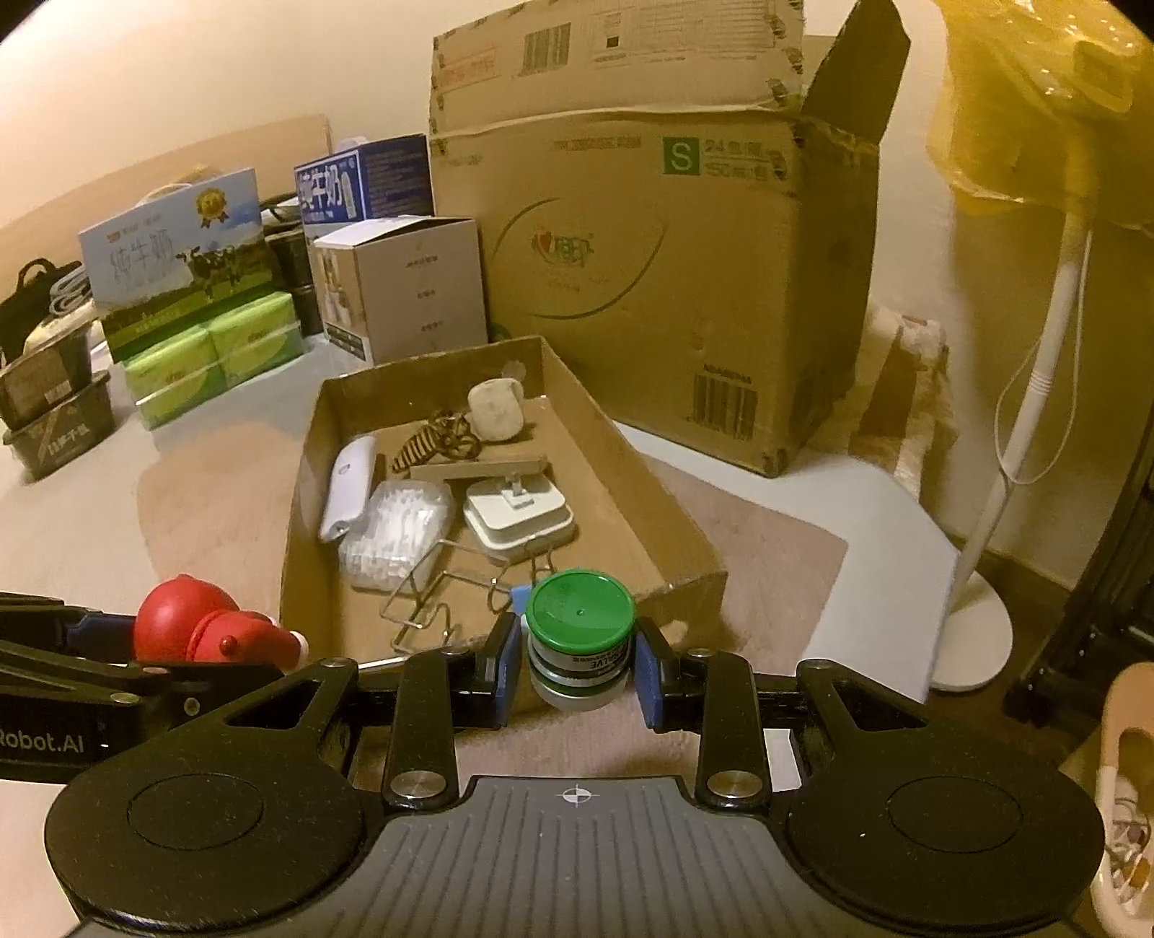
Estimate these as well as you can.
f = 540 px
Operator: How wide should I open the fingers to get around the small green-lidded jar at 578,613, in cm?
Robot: Best guess: 2.4 cm.
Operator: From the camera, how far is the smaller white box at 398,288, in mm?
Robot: About 453 mm from the camera.
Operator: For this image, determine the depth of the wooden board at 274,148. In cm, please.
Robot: Estimated at 139.7 cm.
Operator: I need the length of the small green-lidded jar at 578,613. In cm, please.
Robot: It measures roughly 3.7 cm.
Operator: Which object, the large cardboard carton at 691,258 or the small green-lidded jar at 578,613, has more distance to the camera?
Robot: The large cardboard carton, it's more distant.
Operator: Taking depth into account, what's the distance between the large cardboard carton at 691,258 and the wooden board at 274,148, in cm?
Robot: Just about 189.0 cm.
